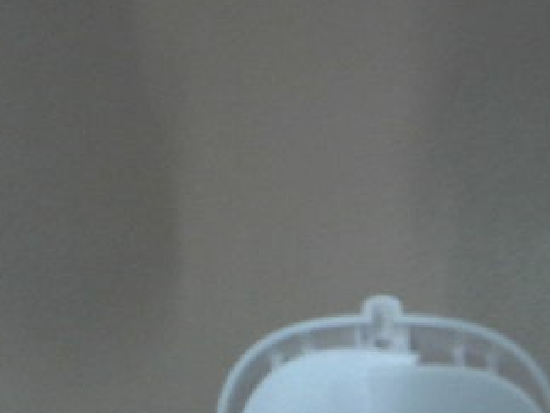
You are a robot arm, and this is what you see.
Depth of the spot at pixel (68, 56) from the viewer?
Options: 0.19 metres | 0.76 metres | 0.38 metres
0.19 metres
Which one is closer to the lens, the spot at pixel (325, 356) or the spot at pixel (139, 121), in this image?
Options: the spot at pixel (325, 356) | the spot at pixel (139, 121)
the spot at pixel (325, 356)
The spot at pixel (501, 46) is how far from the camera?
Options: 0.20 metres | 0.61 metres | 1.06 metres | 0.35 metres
0.20 metres
